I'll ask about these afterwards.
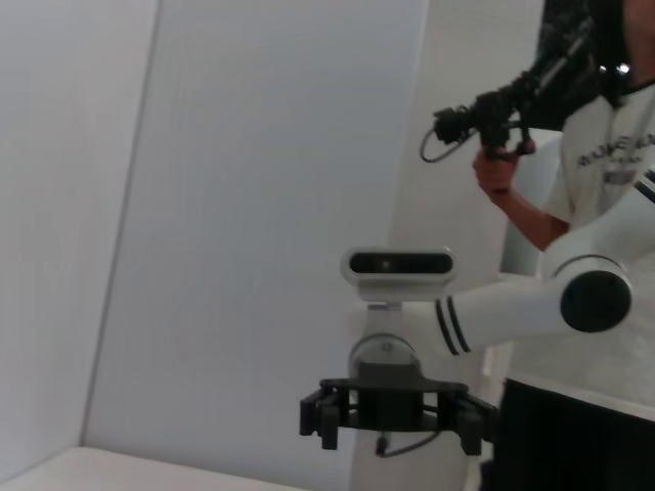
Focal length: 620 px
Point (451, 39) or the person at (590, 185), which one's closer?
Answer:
In the comparison between the person at (590, 185) and point (451, 39), the closer to the camera is the person at (590, 185).
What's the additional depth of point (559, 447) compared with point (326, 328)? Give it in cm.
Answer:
Compared with point (326, 328), point (559, 447) is farther from the lens by 16.5 centimetres.
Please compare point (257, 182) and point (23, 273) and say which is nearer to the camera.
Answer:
Between point (23, 273) and point (257, 182), the nearer to the camera turns out to be point (23, 273).
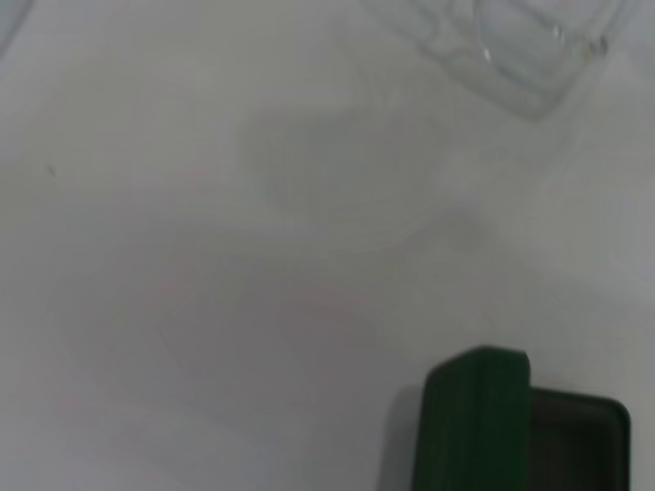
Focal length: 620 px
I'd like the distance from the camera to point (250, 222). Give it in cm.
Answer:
In this image, the depth of point (250, 222) is roughly 32.1 centimetres.
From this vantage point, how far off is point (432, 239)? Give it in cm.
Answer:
Along the camera's viewing axis, point (432, 239) is 31.0 centimetres out.
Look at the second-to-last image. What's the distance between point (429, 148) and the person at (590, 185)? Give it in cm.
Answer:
The distance of point (429, 148) from the person at (590, 185) is about 85.9 centimetres.
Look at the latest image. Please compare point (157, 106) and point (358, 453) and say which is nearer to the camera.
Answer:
Measured from the camera, the closer of point (157, 106) and point (358, 453) is point (358, 453).
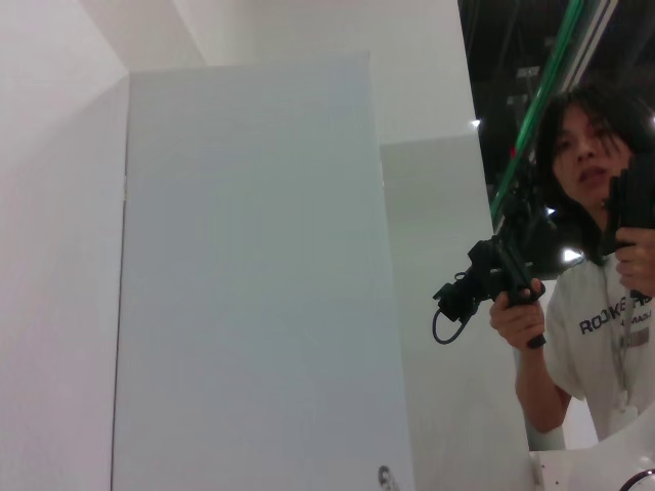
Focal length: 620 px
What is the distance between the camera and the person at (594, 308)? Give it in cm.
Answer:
From the lens, the person at (594, 308) is about 117.8 centimetres away.
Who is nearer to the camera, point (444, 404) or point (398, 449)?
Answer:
Of point (444, 404) and point (398, 449), the shallower in depth is point (398, 449).
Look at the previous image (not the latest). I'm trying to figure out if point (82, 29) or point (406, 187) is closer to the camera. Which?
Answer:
Of point (82, 29) and point (406, 187), the camera is closer to point (406, 187).
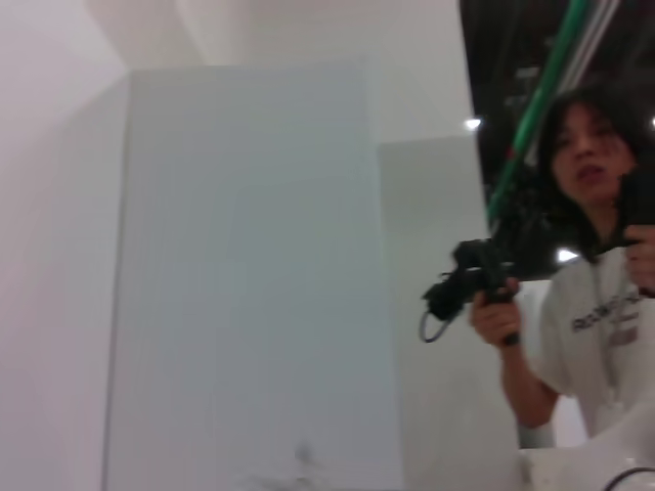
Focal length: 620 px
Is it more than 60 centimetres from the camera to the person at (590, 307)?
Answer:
Yes.
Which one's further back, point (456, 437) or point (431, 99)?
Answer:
Of point (456, 437) and point (431, 99), the more distant from the viewpoint is point (431, 99).
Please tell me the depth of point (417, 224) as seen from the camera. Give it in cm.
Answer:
Point (417, 224) has a depth from the camera of 209.9 centimetres.
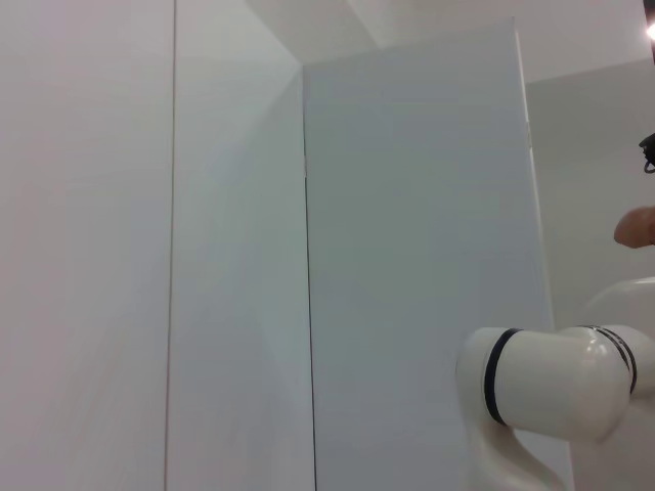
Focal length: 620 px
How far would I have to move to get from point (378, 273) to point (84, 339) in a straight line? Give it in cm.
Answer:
Straight-line distance, point (378, 273) to point (84, 339): 56.1 centimetres.
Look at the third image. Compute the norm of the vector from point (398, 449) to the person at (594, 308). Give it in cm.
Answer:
The distance separating point (398, 449) and the person at (594, 308) is roughly 58.1 centimetres.
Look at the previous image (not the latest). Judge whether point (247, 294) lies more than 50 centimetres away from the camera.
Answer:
Yes.
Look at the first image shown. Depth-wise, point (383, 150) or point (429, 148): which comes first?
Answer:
Between point (383, 150) and point (429, 148), the one closer to the camera is point (383, 150).
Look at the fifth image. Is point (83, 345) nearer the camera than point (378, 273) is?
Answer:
Yes.
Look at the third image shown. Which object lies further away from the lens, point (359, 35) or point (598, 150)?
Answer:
Looking at point (359, 35) and point (598, 150), the one further back is point (359, 35).
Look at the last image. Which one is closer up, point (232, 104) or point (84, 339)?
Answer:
The nearer to the camera, of point (232, 104) and point (84, 339), is point (84, 339).
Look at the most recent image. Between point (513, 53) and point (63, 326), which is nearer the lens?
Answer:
Checking point (63, 326) against point (513, 53), the one with less depth is point (63, 326).
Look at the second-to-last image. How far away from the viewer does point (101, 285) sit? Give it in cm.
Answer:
In camera coordinates, point (101, 285) has a depth of 86.9 centimetres.
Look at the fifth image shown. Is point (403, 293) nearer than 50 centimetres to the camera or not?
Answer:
No.
